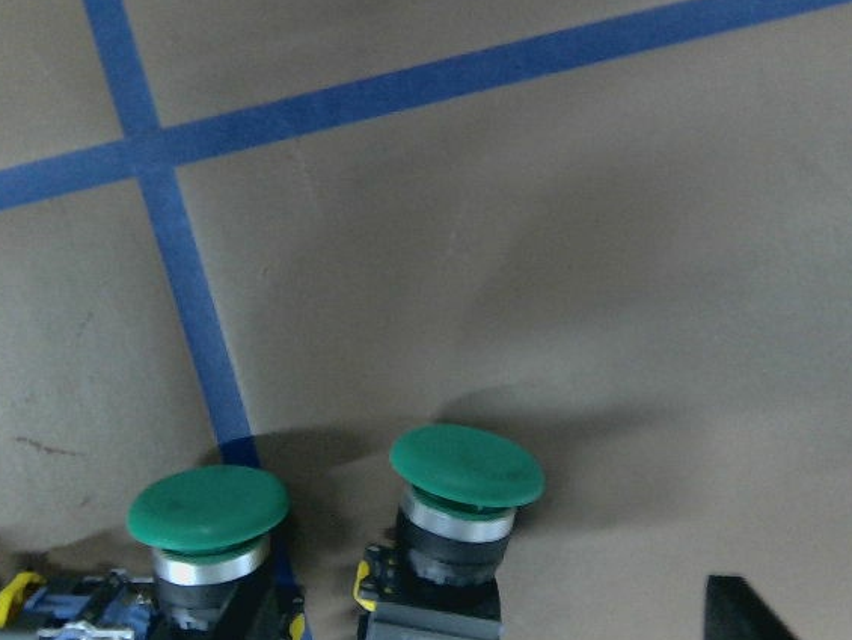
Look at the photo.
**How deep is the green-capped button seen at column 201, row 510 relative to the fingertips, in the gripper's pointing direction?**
0.7 cm from the fingertips.

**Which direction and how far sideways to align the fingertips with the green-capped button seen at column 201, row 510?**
6.9 cm left.

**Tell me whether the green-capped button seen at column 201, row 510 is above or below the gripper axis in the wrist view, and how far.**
Looks like 1.6 cm up.

